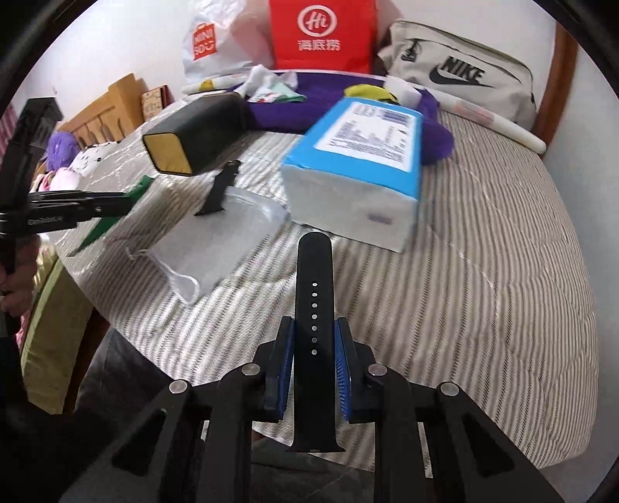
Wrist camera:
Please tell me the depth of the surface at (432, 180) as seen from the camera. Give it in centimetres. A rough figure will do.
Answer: 22 centimetres
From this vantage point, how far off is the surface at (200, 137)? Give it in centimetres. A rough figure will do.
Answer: 22 centimetres
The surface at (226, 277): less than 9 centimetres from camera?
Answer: no
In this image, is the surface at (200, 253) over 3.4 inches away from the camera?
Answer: yes
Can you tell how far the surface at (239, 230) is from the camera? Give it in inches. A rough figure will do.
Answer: 7 inches
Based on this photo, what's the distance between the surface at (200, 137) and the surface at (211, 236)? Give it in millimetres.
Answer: 130 millimetres
